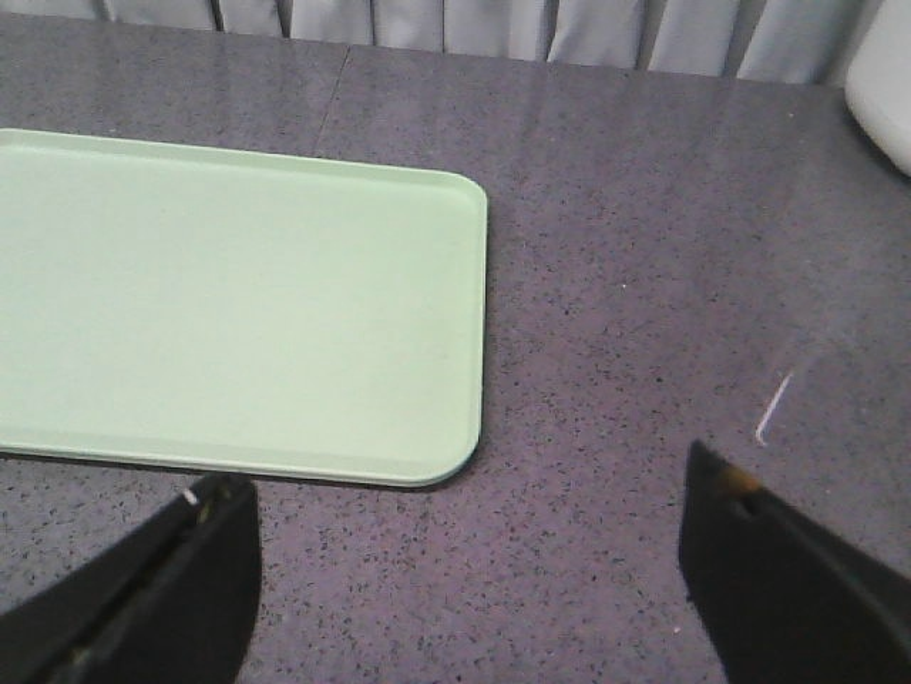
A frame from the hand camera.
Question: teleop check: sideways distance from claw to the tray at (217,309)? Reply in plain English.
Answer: Lining my fingers up with the tray at (217,309) takes a sideways move of 140 mm left.

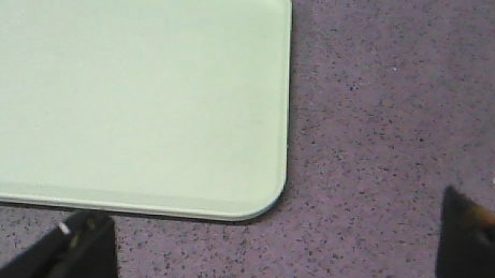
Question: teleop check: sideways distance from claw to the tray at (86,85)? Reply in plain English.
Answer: Lining my fingers up with the tray at (86,85) takes a sideways move of 140 mm left.

